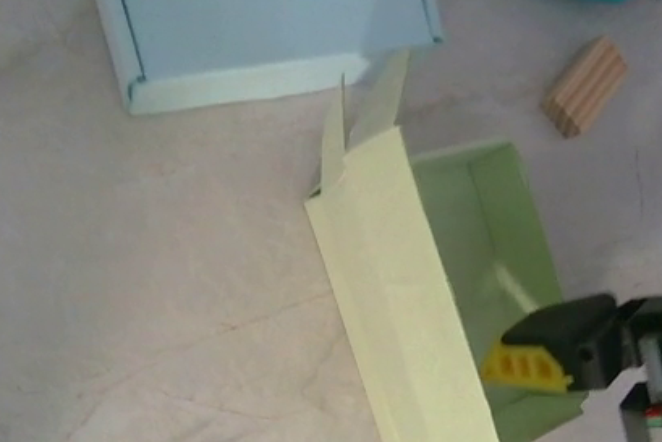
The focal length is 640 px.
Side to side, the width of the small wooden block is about 3.2cm.
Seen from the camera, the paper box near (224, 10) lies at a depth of 27.2cm.
